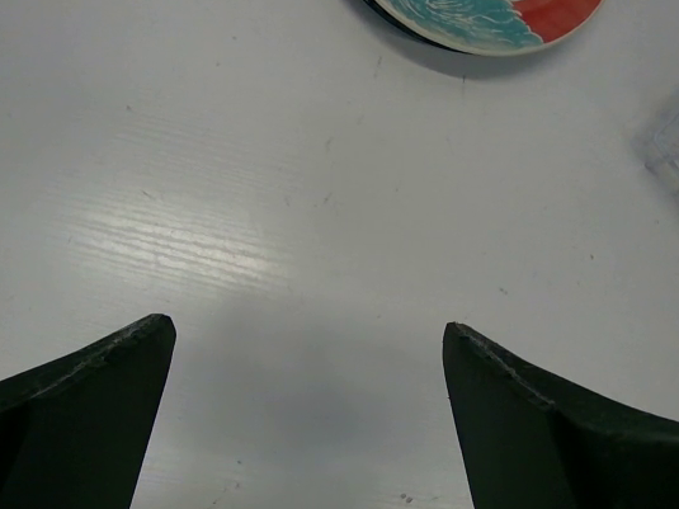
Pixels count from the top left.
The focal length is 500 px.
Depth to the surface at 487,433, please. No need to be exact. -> About 11 cm.
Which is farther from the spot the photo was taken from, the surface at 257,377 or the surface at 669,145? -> The surface at 669,145.
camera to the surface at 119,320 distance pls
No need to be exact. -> About 31 cm.
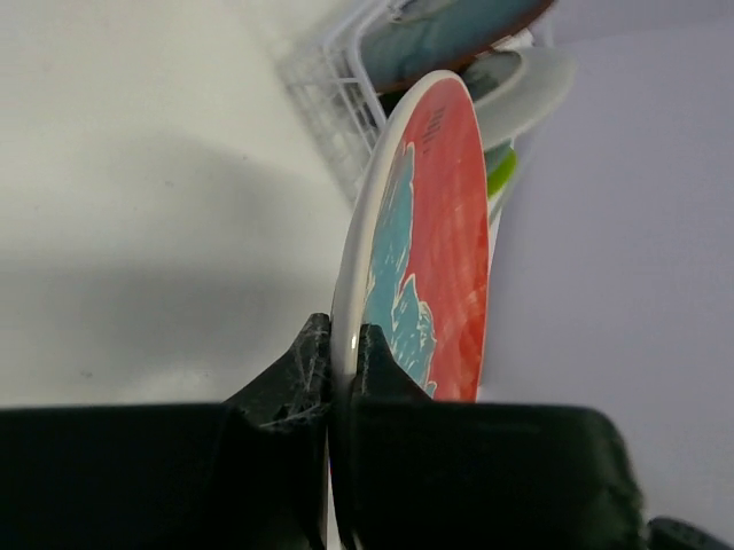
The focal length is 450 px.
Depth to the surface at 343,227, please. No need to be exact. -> About 54 cm.
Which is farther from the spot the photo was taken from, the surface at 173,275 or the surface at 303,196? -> The surface at 303,196.
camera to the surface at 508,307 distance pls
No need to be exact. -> About 91 cm.
